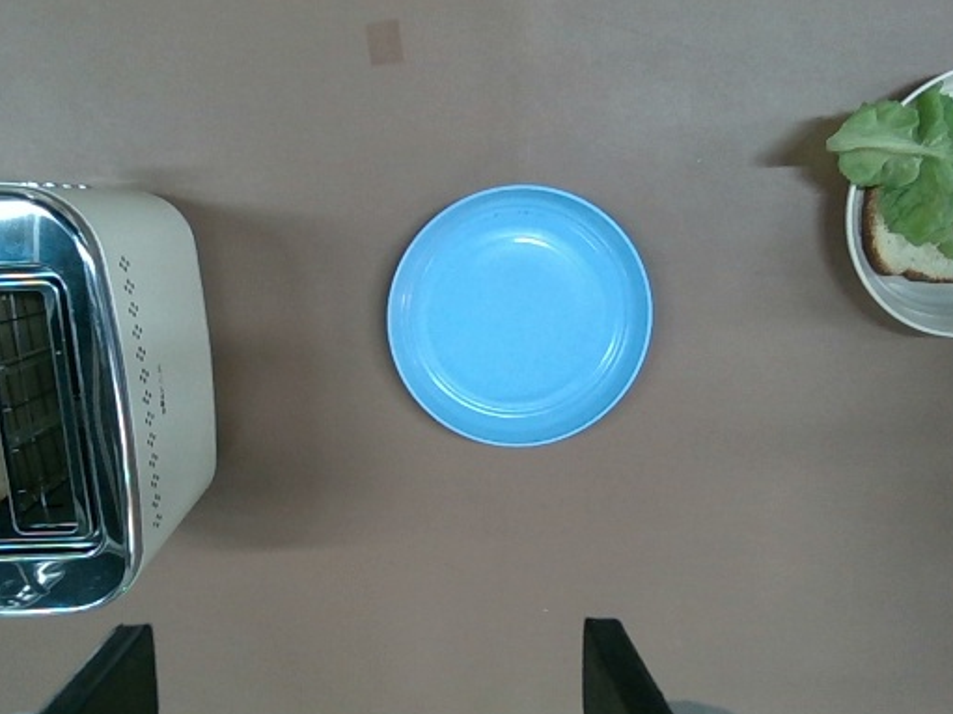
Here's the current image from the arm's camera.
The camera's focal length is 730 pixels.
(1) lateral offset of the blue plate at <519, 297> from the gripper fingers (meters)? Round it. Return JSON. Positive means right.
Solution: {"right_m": 0.09}
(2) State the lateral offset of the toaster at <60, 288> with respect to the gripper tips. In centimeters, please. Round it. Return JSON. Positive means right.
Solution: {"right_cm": -18}
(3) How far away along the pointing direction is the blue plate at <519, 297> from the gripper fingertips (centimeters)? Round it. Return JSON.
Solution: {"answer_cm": 40}
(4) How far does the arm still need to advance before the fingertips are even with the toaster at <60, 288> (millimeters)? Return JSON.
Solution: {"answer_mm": 226}
